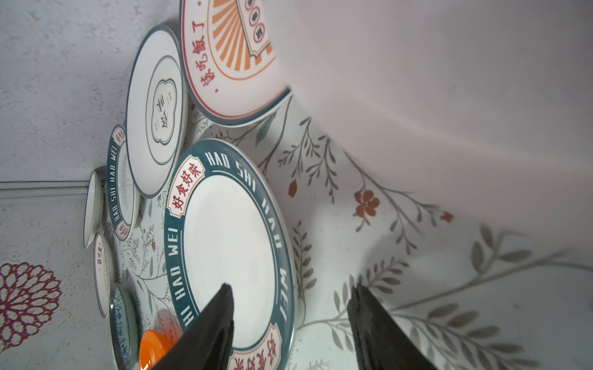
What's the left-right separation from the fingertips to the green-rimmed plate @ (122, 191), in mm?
315 mm to the left
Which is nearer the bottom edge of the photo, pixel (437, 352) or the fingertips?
pixel (437, 352)
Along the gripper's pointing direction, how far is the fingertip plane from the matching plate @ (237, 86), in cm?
10.9 cm
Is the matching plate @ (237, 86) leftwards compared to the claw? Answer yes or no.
yes
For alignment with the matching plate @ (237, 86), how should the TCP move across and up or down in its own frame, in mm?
41 mm to the left and 76 mm up
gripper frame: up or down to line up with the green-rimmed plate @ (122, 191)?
down
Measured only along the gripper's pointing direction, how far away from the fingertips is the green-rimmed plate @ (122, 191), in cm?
27.4 cm
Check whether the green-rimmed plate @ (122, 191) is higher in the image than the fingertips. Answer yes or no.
yes
